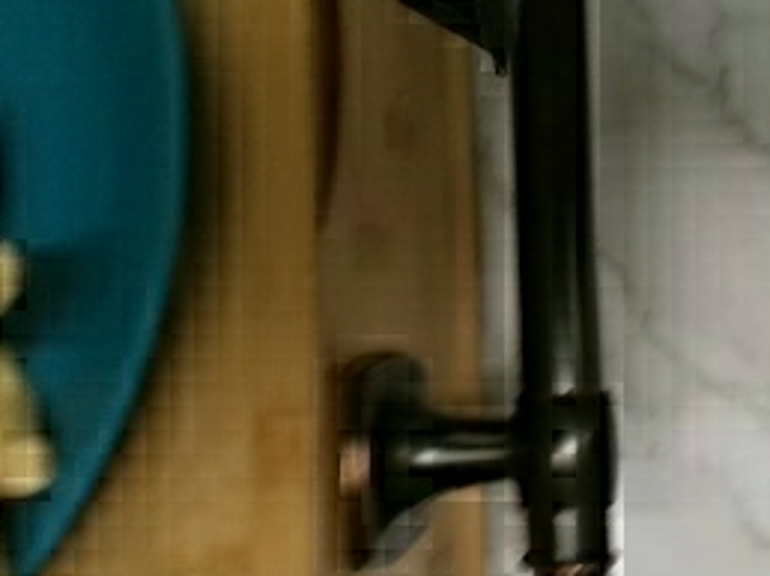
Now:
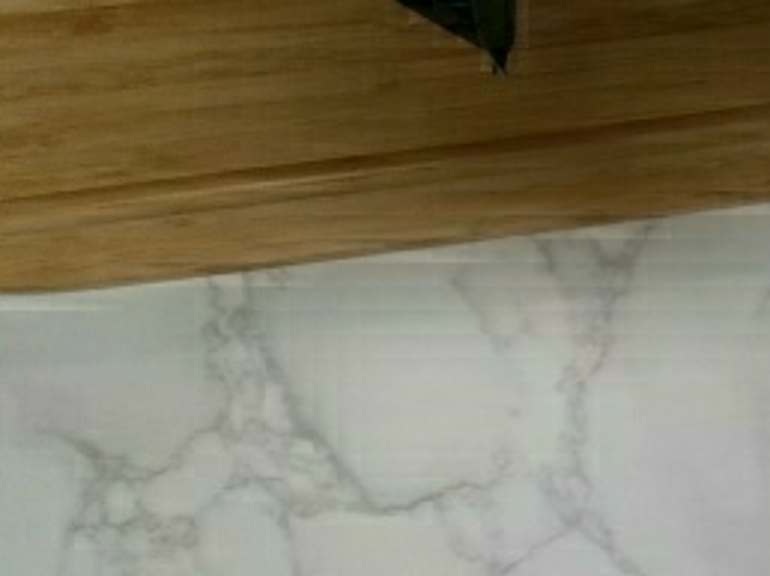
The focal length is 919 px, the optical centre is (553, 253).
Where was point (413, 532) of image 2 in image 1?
out of view
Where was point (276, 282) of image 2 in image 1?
out of view
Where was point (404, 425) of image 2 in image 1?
out of view
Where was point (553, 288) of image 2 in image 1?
out of view
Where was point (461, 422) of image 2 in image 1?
out of view
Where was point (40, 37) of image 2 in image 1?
out of view
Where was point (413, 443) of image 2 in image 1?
out of view
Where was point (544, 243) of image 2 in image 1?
out of view
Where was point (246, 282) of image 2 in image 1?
out of view
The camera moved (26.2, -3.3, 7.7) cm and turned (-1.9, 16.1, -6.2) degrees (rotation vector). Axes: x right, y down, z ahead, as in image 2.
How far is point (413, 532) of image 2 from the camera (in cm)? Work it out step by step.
Match in image 1: out of view, so can't triangulate
Depth ~ 25.4 cm
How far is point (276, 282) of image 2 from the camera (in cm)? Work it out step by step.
Match in image 1: out of view, so can't triangulate
Depth ~ 25.4 cm
